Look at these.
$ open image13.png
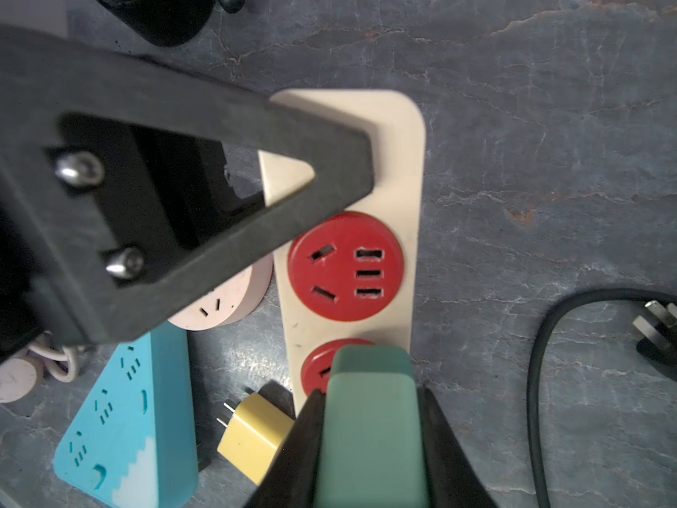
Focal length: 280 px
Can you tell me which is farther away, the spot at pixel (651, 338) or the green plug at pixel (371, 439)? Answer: spot at pixel (651, 338)
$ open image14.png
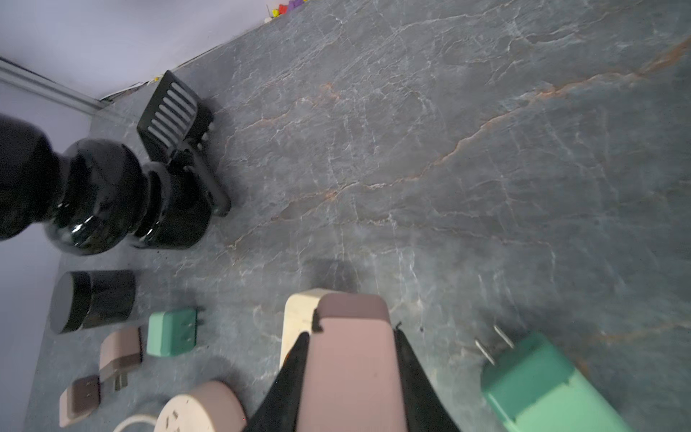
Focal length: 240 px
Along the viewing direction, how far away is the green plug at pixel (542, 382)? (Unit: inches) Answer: 4.3
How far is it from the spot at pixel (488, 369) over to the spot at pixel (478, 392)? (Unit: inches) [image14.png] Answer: 0.6
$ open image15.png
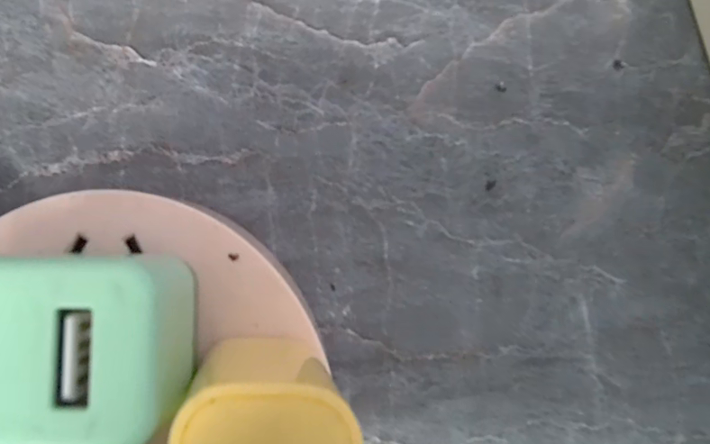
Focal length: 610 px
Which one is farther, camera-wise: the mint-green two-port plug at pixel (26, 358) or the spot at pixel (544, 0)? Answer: spot at pixel (544, 0)
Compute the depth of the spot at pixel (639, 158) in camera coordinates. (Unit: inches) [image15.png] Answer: 6.8
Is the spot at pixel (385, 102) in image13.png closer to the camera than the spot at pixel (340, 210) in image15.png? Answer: Yep
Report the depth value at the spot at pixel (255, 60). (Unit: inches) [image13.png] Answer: 10.4
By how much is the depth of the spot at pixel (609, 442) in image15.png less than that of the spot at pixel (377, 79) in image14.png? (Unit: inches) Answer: 1.6
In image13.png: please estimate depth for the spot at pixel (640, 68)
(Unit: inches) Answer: 6.7
